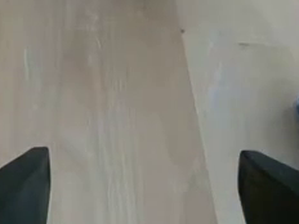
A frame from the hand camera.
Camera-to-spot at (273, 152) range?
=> 0.287 m
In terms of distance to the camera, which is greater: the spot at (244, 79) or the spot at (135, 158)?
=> the spot at (244, 79)
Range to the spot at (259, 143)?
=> 0.288 m
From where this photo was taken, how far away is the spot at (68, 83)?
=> 0.279 m
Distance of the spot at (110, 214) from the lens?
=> 0.232 m
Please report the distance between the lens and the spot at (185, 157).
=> 0.267 m
